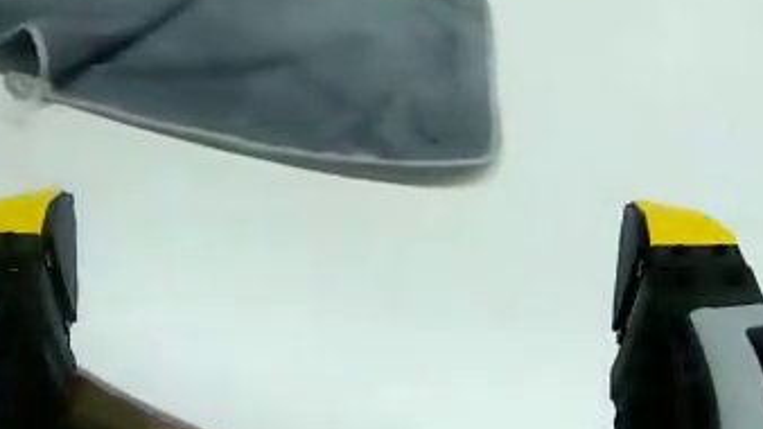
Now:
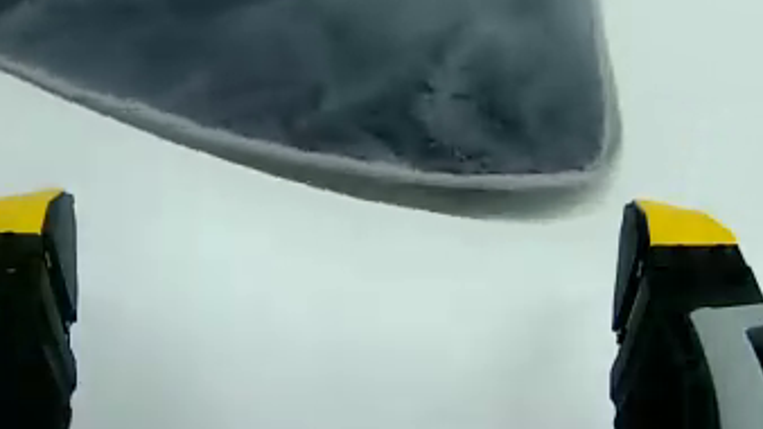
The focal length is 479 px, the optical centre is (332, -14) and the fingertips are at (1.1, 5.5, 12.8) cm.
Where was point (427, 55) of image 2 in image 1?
[381, 101]
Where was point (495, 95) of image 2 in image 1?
[424, 122]
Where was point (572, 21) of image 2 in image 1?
[474, 81]
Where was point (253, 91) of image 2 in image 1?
[273, 122]
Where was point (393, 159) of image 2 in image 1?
[363, 154]
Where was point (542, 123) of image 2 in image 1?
[453, 137]
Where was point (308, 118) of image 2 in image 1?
[308, 135]
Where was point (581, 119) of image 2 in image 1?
[477, 134]
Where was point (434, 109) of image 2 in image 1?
[386, 129]
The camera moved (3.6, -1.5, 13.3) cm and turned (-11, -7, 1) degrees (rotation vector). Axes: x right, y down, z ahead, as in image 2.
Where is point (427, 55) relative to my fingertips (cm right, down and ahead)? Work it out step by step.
Match in image 1: (381, 101)
Lens distortion: small
Corrected for the turn = (381, 101) rotated by (11, 7, -1) degrees = (440, 7)
Parallax in y = 7 - 55 = -48 px
Pixels from centre = 7 - (-14) = 21 px
Depth = (focal length * move down - pixels from centre * move ahead) / parallax = (479 * (-1.5) - 21 * 13.3) / (-48) = (-718.5 - 279.3) / (-48) = -997.8 / (-48) = 20.8 cm
Right of the camera = (x - centre x) * depth / focal length = (427 - 332) * 20.8 / 479 = 4.1 cm
Down from the camera = (y - centre y) * depth / focal length = (55 - (-14)) * 20.8 / 479 = 3.0 cm
Offset = (right, down, depth) - fingertips = (4.1, 3.0, 20.8) - (1.1, 5.5, 12.8) = (3.0, -2.5, 8.0) cm
Is that point where the fingertips would close? no
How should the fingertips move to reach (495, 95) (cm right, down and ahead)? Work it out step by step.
Match in image 1: (424, 122)
Lens distortion: small
Corrected for the turn = (424, 122) rotated by (11, 7, -1) degrees = (484, 27)
Parallax in y = 27 - 95 = -68 px
Pixels from centre = 27 - (-14) = 41 px
Depth = (focal length * move down - pixels from centre * move ahead) / parallax = (479 * (-1.5) - 41 * 13.3) / (-68) = (-718.5 - 545.3) / (-68) = -1263.8 / (-68) = 18.6 cm
Right of the camera ≈ 6.7 cm
Down from the camera ≈ 4.5 cm
Offset = (right, down, depth) - fingertips = (6.7, 4.5, 18.6) - (1.1, 5.5, 12.8) = (5.6, -1.0, 5.8) cm
Is that point where the fingertips would close? no
